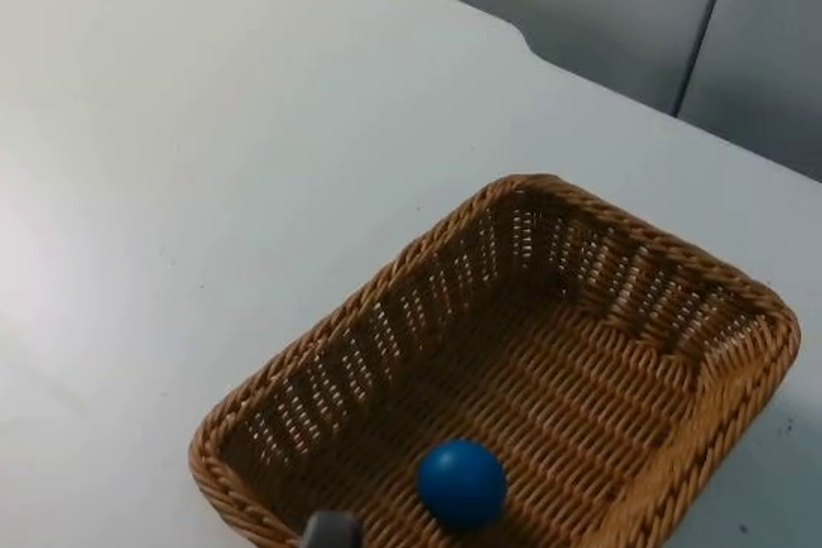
Operator: The blue ball located at column 459, row 482 less wide than 30 mm? Reply YES or NO.
Robot: NO
Operator: From the wicker located at column 549, row 329, how far is the blue ball located at column 459, row 482? Use mm. Reply in plain English.
Robot: 147 mm or so.
Operator: From where the camera stands, is the blue ball located at column 459, row 482 or the wicker located at column 549, row 329 closer? Reply in plain English.
Robot: The blue ball.
